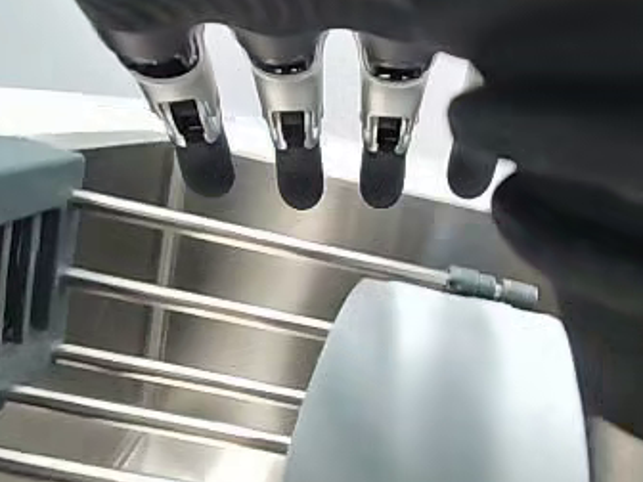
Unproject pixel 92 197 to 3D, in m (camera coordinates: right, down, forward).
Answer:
(-0.079, -0.016, 0.218)

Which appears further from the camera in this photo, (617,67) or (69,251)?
(69,251)

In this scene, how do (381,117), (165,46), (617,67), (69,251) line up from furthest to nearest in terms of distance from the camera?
(69,251), (381,117), (165,46), (617,67)

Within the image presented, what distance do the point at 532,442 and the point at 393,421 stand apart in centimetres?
3.0

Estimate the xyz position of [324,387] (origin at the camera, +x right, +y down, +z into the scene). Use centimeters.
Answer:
(0.1, 3.2, 12.9)

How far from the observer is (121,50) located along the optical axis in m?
0.117

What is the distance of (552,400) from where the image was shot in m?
0.123

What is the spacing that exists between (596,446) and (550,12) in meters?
0.057

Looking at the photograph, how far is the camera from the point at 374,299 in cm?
14.2

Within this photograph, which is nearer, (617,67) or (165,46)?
(617,67)

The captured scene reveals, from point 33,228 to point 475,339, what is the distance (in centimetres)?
14.6

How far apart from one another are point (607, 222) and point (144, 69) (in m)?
0.107

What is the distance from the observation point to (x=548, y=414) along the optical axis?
0.121 meters

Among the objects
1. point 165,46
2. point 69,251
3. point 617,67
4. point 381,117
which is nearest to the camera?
point 617,67

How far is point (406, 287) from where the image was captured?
149mm

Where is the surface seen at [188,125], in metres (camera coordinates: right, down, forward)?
(-0.034, -0.031, 0.158)

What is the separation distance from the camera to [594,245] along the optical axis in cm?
5.7

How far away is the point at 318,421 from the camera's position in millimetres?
126

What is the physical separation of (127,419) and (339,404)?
10.1cm

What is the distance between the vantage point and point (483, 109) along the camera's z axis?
6.3 centimetres

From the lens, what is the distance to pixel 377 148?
0.591 feet

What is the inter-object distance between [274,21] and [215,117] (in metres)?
0.073

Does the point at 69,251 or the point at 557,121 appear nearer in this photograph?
the point at 557,121
